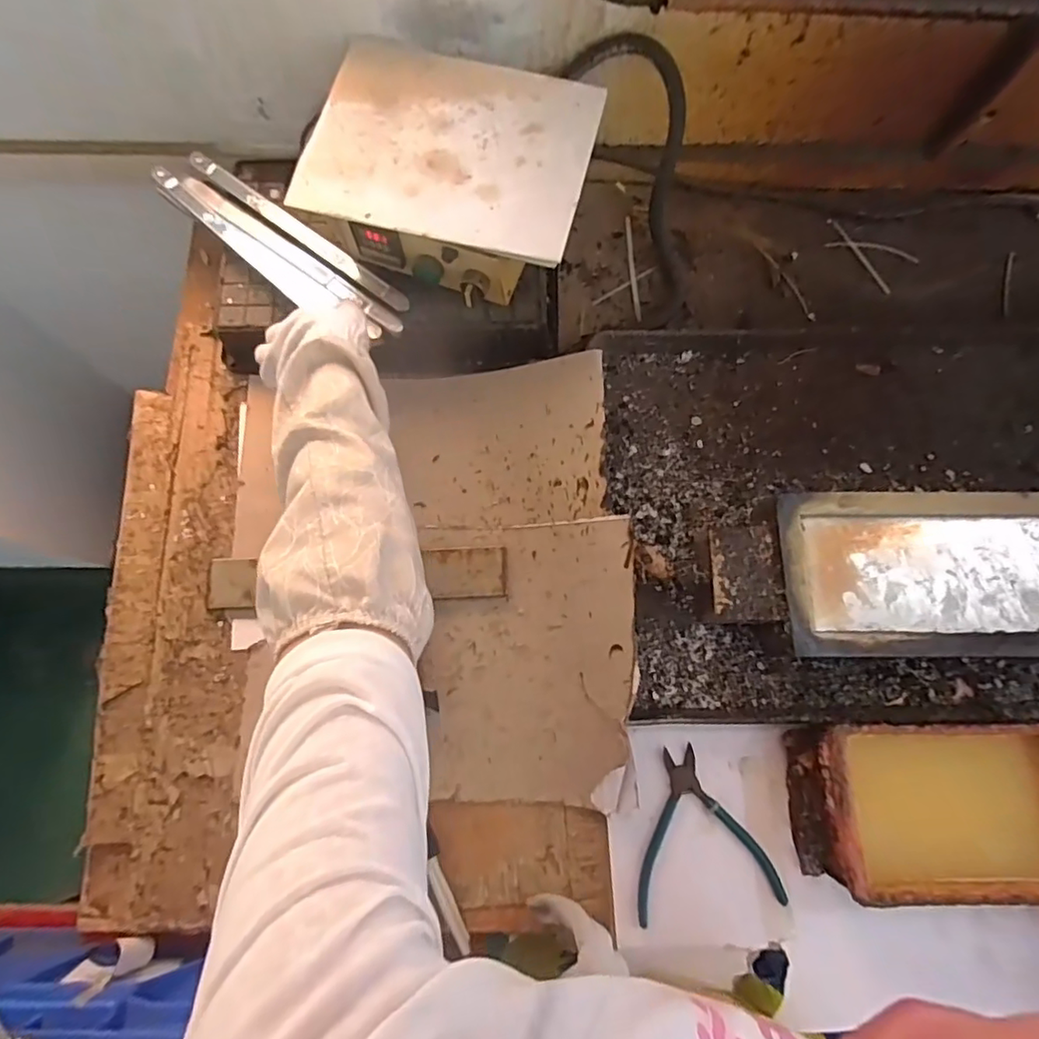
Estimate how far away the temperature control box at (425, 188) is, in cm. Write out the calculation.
Opposite edges: (308, 137), (576, 213)
Real span ≈ 26.8 cm
Span in pixels = √((576 - 308)² + (213 - 137)²) = 279 px
Focal length ≈ 580 px
Depth = focal length · real span / span in pixels = 580 · 26.8 / 279 = 55.7 cm
